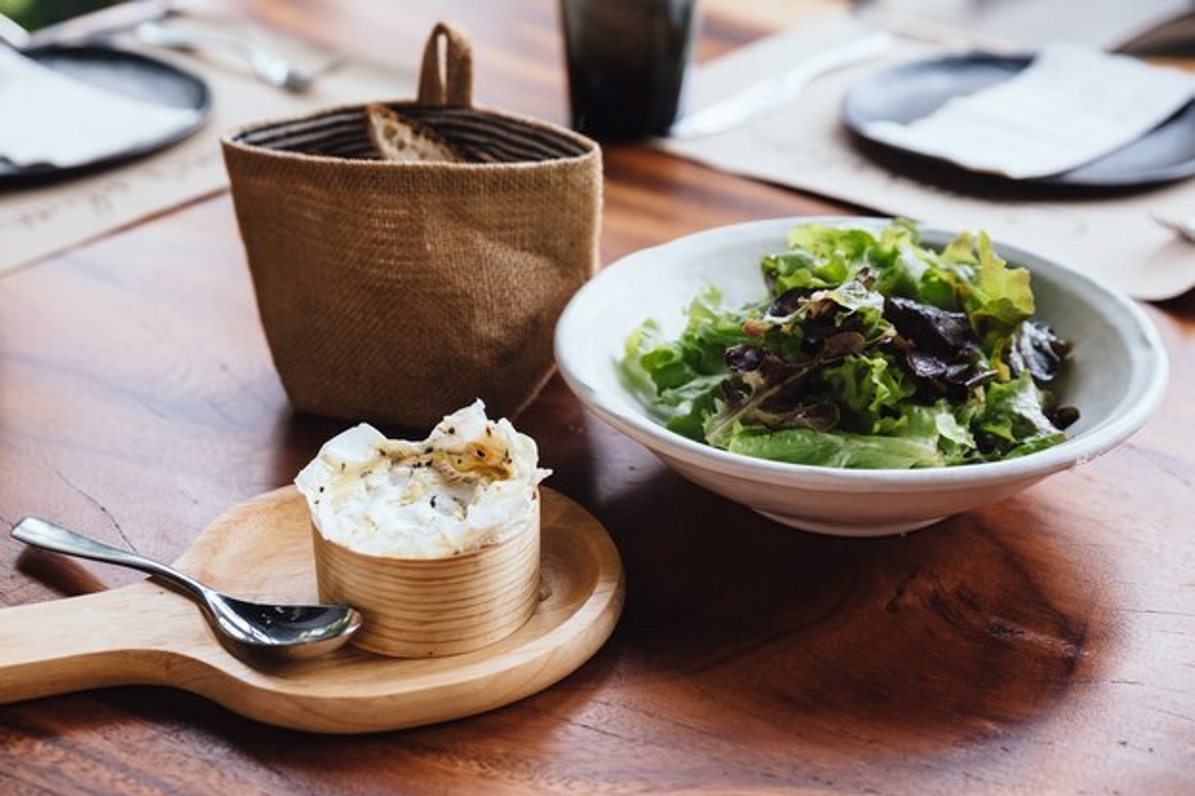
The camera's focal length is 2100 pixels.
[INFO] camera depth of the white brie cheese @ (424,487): 74.4 centimeters.
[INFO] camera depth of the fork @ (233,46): 128.3 centimeters.
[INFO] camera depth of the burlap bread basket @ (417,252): 84.3 centimeters.
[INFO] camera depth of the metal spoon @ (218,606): 73.4 centimeters.
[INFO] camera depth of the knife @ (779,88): 125.9 centimeters.
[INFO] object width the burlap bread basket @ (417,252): 15.4 centimeters.
